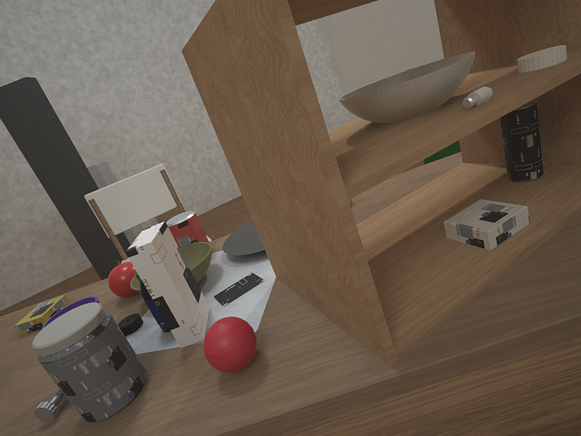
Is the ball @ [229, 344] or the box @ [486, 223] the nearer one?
The ball
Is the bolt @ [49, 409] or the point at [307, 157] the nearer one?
The point at [307, 157]
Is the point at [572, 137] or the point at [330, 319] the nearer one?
The point at [330, 319]
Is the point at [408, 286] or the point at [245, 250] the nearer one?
The point at [408, 286]
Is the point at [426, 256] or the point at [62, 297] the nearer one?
The point at [426, 256]
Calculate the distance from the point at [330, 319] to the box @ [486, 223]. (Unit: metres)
~0.252 m
